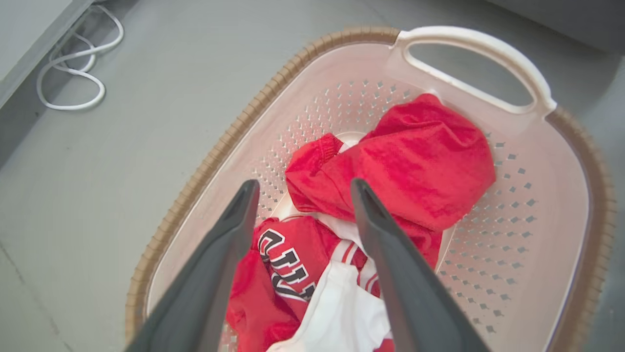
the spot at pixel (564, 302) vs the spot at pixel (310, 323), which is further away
The spot at pixel (310, 323).
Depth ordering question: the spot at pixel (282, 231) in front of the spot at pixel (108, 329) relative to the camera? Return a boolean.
True
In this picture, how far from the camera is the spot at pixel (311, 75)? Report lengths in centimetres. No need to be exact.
20 cm.
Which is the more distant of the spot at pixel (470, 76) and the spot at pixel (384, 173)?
The spot at pixel (470, 76).
